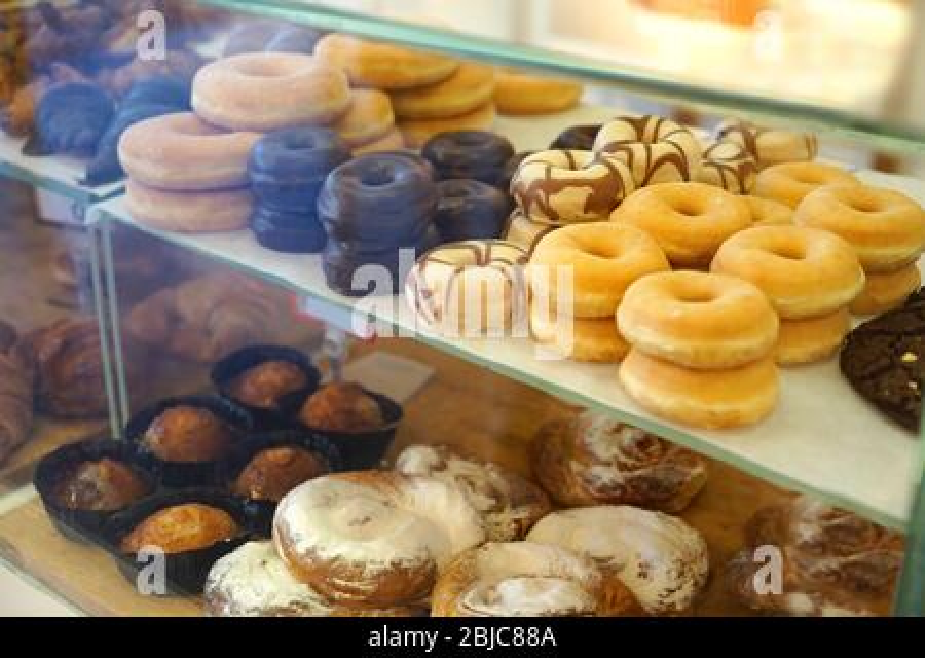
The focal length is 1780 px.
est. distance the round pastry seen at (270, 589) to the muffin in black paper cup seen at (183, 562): 79 mm
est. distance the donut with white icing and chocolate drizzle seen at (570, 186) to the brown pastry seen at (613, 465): 217 mm
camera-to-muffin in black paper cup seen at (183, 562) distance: 1039 mm
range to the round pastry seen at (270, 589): 984 mm
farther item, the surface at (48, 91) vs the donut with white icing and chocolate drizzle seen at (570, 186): the surface at (48, 91)
